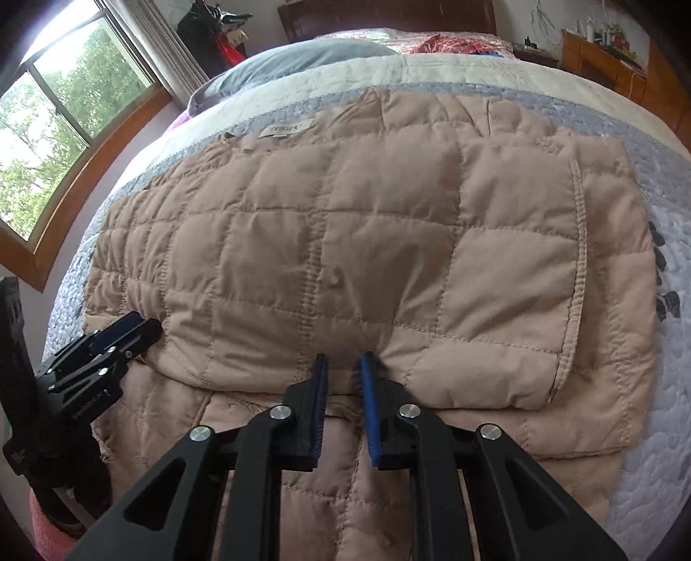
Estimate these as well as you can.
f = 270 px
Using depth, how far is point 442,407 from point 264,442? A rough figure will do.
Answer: 8 centimetres.
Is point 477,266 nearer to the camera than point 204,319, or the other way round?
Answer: Point 477,266.
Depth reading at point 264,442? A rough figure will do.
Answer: 6 centimetres.
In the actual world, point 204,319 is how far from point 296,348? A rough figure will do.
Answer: 6 centimetres.
